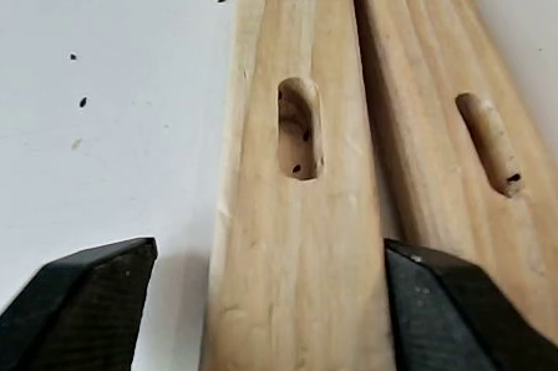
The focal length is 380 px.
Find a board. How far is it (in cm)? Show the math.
Position in the image: (481, 196)
Edges: (401, 219), (545, 148)
Size in pixels = √((545 − 401)² + (219 − 148)²) = 161 px
Real size ≈ 4.1 cm
Distance from the camera = focal length × real size ÷ size in pixels = 380 × 4.1 ÷ 161 = 9.7 cm
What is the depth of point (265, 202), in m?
0.088
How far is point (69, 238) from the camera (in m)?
0.098
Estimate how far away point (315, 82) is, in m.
0.102
